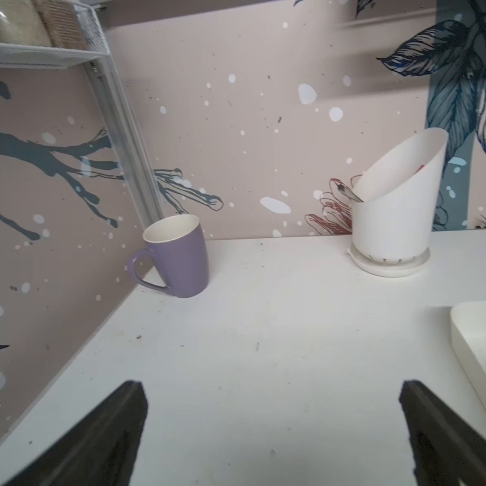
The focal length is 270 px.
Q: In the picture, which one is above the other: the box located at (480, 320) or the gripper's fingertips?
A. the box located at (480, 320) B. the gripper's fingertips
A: A.
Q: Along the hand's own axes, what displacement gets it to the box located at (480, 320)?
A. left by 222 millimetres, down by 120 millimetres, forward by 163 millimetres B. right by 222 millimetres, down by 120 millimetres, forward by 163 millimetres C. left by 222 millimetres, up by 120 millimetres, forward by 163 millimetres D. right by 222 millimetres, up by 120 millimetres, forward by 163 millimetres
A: B.
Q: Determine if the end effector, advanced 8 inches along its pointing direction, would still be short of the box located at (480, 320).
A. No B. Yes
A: A.
